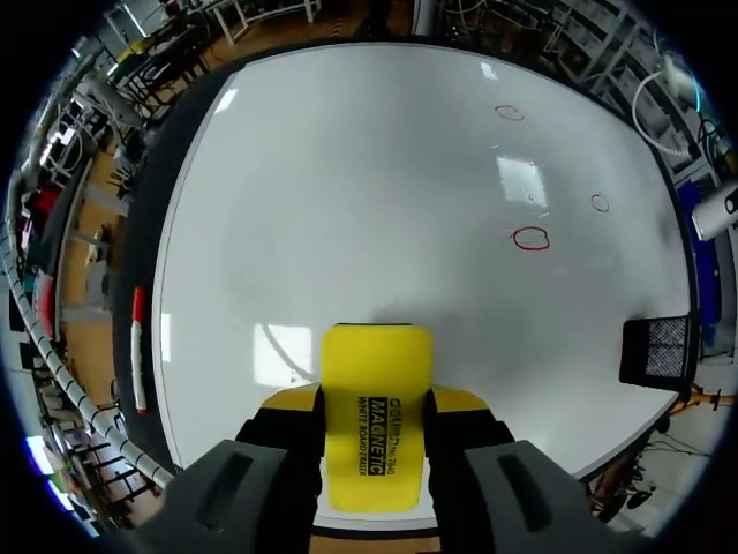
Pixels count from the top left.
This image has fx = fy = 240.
**Question:** Which is at less depth: the yellow eraser at column 375, row 392 or the spot at pixel column 524, row 405? Tell me briefly.
**Answer:** The yellow eraser at column 375, row 392, it seems.

**Question:** Could you estimate how far the spot at pixel column 542, row 234 is from the camera, in millimeters? Answer in a sentence.
**Answer:** I'd estimate 176 millimetres.

**Question:** Say the depth of the spot at pixel column 490, row 270. Answer in millimeters. Tell me briefly.
**Answer:** About 172 millimetres from the camera.

